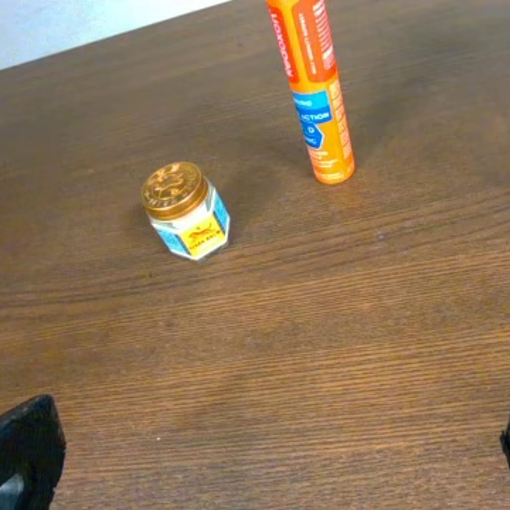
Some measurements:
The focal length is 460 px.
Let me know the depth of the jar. 0.261 m
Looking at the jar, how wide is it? 0.042 m
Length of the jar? 0.060 m
